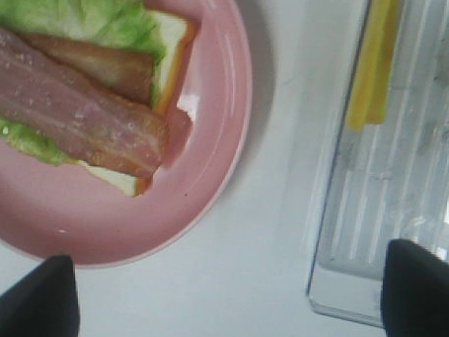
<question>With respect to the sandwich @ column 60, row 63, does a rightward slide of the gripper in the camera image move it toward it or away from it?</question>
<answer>away from it</answer>
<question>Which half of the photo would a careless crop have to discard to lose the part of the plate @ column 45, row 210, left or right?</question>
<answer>left</answer>
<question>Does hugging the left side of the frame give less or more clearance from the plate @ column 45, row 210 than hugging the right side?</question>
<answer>less</answer>
